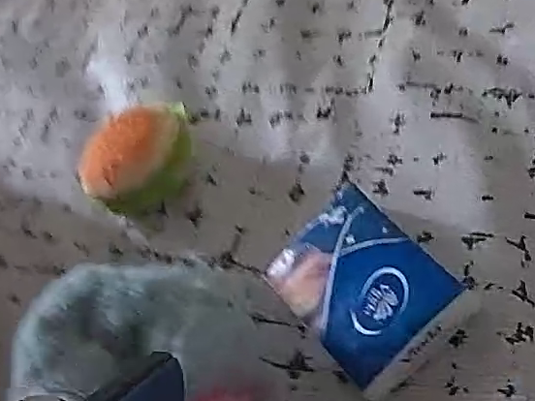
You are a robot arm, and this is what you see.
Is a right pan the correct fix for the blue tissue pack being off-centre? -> yes
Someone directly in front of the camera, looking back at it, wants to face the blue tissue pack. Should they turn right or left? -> left
